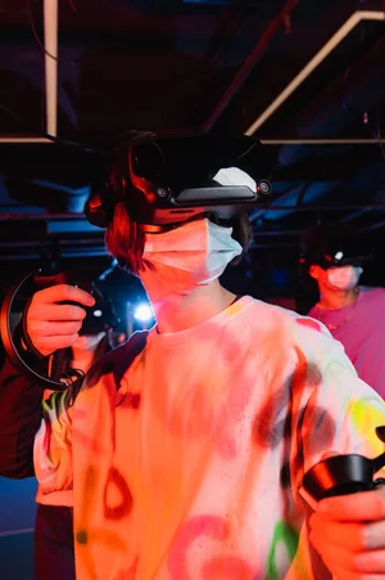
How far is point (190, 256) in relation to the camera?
1.01 meters

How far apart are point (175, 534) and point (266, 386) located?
29 centimetres

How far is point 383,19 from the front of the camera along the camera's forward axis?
7.59 feet

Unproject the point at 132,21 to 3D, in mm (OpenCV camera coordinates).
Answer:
(-407, -1837, 3909)

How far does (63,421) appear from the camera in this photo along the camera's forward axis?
3.80ft

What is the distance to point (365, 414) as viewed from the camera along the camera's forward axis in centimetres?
86

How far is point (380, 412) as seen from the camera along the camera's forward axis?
860mm

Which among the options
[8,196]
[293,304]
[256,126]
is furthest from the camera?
[293,304]

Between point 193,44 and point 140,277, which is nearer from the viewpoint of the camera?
point 140,277

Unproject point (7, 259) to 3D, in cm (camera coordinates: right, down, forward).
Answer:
(-322, -54, 1002)

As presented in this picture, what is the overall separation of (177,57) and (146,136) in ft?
12.0

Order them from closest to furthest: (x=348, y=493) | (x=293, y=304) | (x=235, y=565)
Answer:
(x=348, y=493), (x=235, y=565), (x=293, y=304)

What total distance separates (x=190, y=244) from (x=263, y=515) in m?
0.47

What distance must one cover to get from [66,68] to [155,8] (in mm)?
1062

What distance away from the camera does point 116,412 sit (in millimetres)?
1095

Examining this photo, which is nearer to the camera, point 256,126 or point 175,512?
point 175,512

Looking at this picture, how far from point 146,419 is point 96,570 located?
0.92 feet

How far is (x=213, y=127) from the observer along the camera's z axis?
16.4 ft

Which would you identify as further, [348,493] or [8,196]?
[8,196]

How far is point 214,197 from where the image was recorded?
930 mm

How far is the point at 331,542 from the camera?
2.04ft

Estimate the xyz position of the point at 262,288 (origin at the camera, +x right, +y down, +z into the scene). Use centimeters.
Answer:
(141, -2, 1135)

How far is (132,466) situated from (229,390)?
0.75 ft
